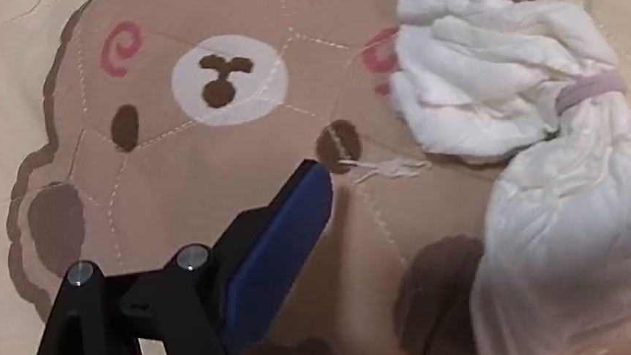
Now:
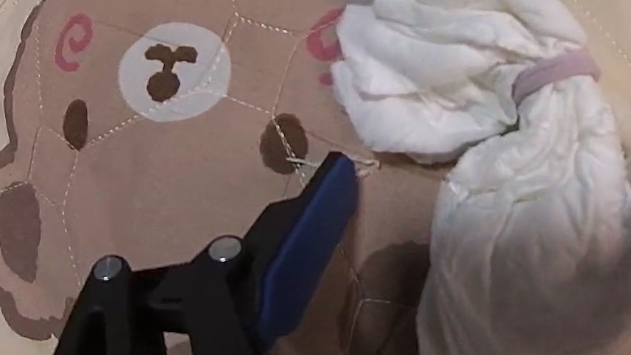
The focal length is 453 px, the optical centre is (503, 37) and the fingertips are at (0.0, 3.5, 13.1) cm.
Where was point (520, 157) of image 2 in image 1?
[564, 159]
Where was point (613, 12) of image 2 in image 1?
out of view
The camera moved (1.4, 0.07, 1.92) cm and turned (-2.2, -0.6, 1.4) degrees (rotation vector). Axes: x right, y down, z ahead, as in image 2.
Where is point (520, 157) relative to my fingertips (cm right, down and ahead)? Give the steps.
In image 1: (564, 159)
Lens distortion: small
Corrected for the turn = (564, 159) rotated by (2.2, 0.6, -1.4) degrees = (571, 139)
Parallax in x = 571 - 520 = 51 px
Pixels from centre = 571 - 503 = 68 px
Depth = (focal length × move right - pixels from centre × move ahead) / parallax = (453 × 1.4 - 68 × 1.92) / 51 = (634.2 - 130.56) / 51 = 503.64 / 51 = 9.9 cm
Right of the camera = (x - centre x) × depth / focal length = (520 - 503) × 9.9 / 453 = 0.4 cm
Down from the camera = (y - centre y) × depth / focal length = (157 - 37) × 9.9 / 453 = 2.6 cm
From the fingertips = (right, down, depth) - fingertips = (0.4, 2.6, 9.9) - (0.0, 3.5, 13.1) = (0.4, -0.9, -3.2) cm
Between the fingers? maybe
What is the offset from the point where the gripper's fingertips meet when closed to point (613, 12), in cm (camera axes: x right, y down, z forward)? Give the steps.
In image 1: out of view, so can't triangulate
Estimated depth ≈ 14.1 cm
Right of the camera = (x - centre x) × depth / focal length = (613 - 503) × 14.1 / 453 = 3.4 cm
Down from the camera = (y - centre y) × depth / focal length = (12 - 37) × 14.1 / 453 = -0.8 cm
From the fingertips = (right, down, depth) - fingertips = (3.4, -0.8, 14.1) - (0.0, 3.5, 13.1) = (3.4, -4.3, 1.0) cm
Between the fingers? no
